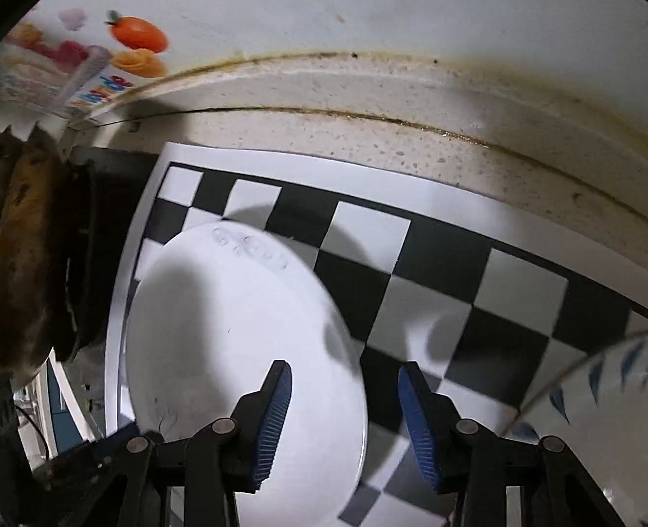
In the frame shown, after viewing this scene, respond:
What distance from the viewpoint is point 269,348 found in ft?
0.571

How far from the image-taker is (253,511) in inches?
5.83

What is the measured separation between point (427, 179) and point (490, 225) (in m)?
0.041

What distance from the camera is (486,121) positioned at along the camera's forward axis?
120 mm

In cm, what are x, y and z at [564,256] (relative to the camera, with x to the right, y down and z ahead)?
(11.5, -0.6, 11.2)

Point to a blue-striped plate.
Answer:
[638,442]

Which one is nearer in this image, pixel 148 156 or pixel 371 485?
pixel 371 485

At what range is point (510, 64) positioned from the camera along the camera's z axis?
9.1 centimetres

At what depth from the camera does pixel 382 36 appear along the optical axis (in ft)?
0.373

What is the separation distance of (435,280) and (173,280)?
6.77 inches

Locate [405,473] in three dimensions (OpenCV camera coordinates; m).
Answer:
(0.042, 0.112, 0.129)

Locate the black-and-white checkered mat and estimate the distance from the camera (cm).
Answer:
(442, 272), 13.9 cm

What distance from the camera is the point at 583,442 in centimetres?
8.8

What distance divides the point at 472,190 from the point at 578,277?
71mm

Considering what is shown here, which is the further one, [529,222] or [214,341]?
[214,341]

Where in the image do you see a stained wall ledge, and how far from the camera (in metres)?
[442, 107], 0.130 metres

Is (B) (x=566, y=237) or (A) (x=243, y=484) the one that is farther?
(B) (x=566, y=237)

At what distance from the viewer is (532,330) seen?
11.5cm

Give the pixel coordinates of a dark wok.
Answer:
(28, 277)

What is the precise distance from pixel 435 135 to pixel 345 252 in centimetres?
8.4

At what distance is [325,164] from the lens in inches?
6.98
